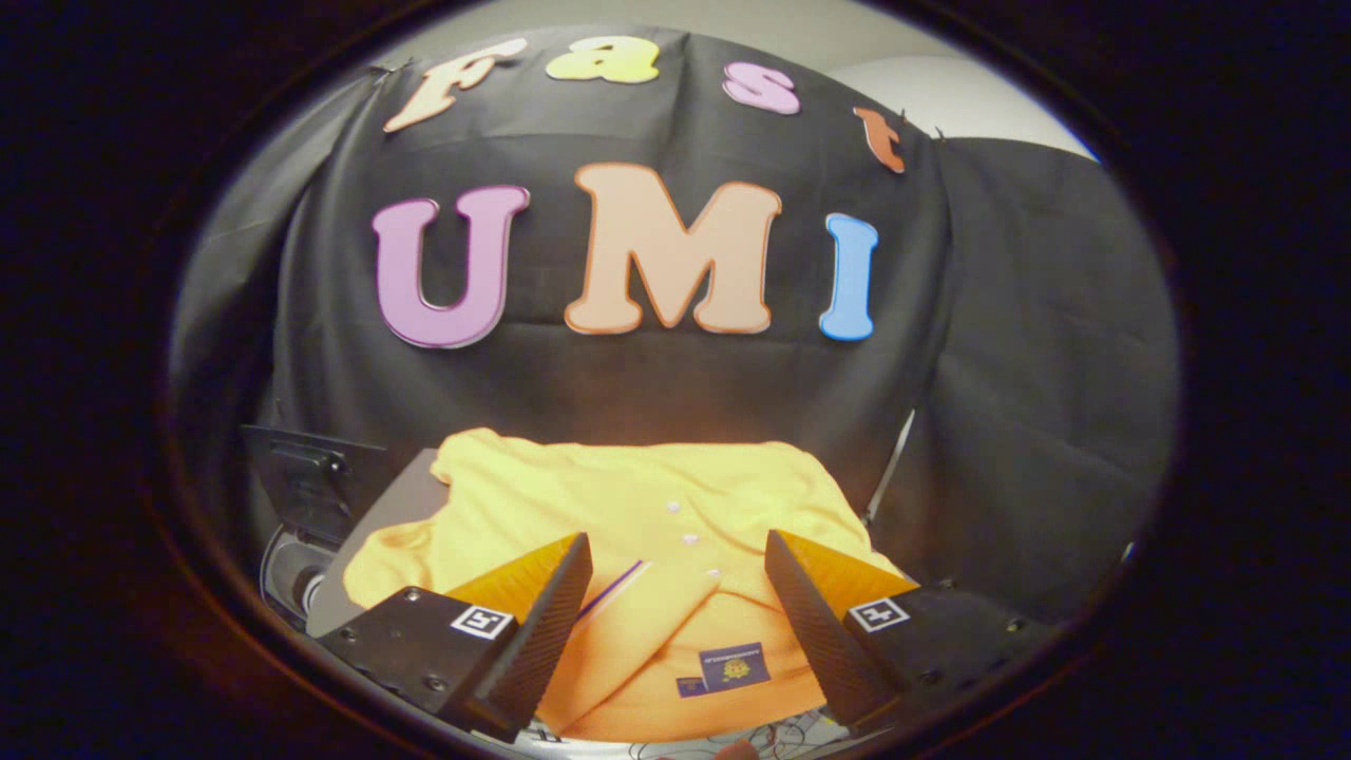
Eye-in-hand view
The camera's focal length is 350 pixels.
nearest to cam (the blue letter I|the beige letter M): The beige letter M
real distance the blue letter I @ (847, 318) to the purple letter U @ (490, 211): 661mm
